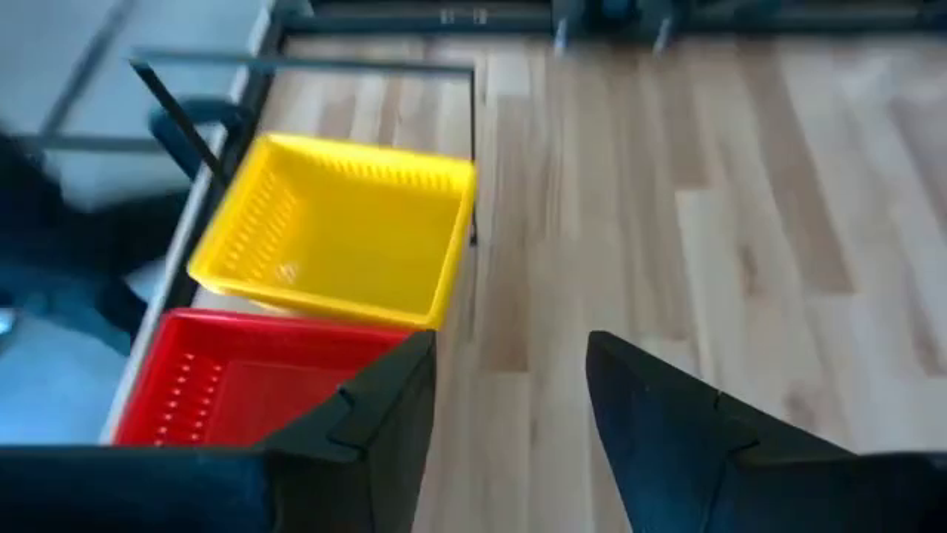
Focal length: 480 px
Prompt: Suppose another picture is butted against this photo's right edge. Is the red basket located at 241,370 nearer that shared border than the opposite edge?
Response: no

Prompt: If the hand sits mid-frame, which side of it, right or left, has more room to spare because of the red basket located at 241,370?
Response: right

